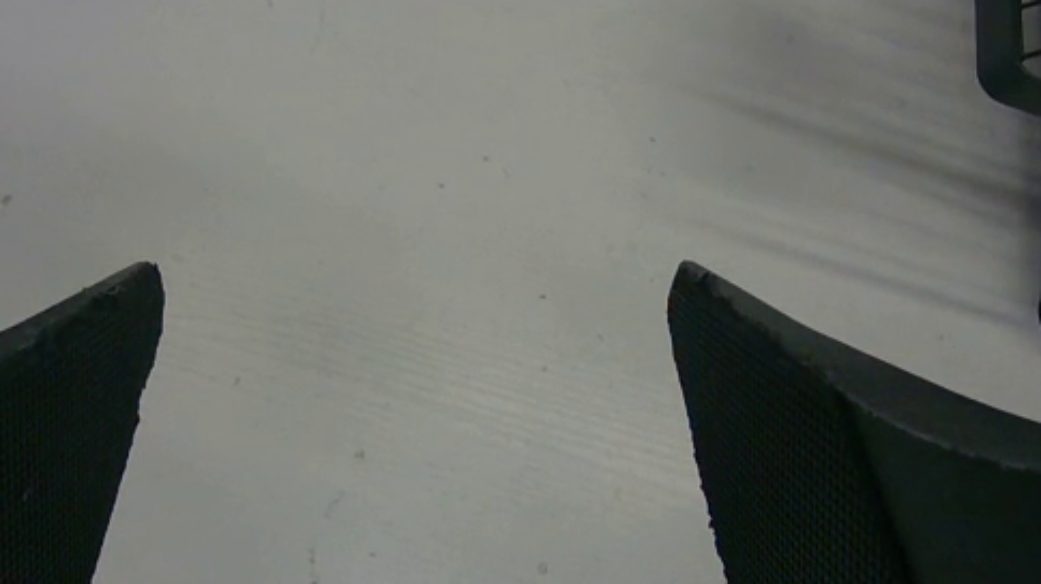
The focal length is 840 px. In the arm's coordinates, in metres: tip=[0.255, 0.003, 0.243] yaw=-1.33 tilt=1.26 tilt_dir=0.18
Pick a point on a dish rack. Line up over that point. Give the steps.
Dish rack: at (1031, 9)
Going straight down, the gripper lands at: (326, 452)
Offset right in the picture ≈ 0.239 m
Offset up in the picture ≈ 0.144 m
Picture right, in the arm's axes = (cos(yaw), sin(yaw)) = (cos(-1.33), sin(-1.33)) = (0.238, -0.971)
Picture up, in the arm's axes = (-sin(yaw), cos(yaw)) = (0.971, 0.238)
Move = offset right × picture right + offset up × picture up = 0.239 × (0.238, -0.971) + 0.144 × (0.971, 0.238) = (0.197, -0.198) m
Goal = tip + move = (0.255, 0.003) + (0.197, -0.198) = (0.452, -0.195) m
Distance to move = √(0.197² + (-0.198)²) = 0.279 m
Lined up already (within 0.02 m)? 0.279 ≥ 0.02, so no
